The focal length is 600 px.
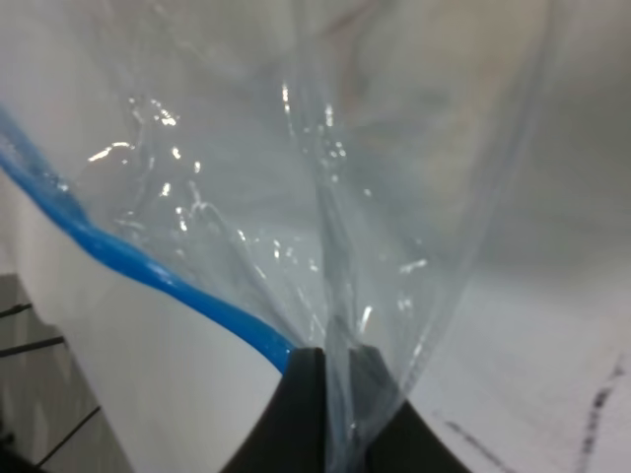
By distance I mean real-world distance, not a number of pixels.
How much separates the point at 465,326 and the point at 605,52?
0.235ft

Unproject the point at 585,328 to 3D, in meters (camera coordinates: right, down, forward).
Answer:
(0.057, 0.020, 0.130)

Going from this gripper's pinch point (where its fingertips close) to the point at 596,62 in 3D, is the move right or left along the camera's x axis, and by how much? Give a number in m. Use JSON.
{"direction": "right", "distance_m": 0.055}

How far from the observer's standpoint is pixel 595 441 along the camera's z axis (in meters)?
0.08

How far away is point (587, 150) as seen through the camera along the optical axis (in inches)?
5.05

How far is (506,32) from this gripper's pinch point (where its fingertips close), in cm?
9.0

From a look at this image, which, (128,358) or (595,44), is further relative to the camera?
(128,358)

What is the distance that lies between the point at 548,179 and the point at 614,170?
14 millimetres

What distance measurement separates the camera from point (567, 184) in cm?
13.2

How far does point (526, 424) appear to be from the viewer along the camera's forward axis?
10.4 cm

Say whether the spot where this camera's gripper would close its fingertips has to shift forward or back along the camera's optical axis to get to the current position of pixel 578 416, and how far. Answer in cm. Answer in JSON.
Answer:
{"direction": "back", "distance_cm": 2.9}

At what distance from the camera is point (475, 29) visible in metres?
0.14

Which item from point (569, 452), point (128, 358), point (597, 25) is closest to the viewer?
point (569, 452)

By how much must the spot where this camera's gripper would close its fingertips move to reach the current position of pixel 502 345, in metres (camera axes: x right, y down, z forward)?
(0.042, -0.004, 0.027)

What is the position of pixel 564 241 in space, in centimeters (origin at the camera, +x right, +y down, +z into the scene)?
(5.4, 0.1, 13.4)

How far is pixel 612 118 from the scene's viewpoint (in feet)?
0.41

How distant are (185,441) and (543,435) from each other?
0.723 feet

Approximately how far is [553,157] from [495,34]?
32 mm

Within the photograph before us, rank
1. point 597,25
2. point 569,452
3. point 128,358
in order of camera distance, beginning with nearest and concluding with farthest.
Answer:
1. point 569,452
2. point 597,25
3. point 128,358

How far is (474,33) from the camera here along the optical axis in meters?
0.15

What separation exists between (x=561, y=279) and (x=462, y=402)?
0.04 metres

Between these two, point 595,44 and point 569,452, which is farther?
point 595,44

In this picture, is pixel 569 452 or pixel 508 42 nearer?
pixel 569 452

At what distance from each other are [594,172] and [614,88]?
1.7 centimetres

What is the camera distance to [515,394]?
0.11 m

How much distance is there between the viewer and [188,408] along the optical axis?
0.28 metres

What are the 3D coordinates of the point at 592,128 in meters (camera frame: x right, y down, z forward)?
(0.057, -0.023, 0.127)
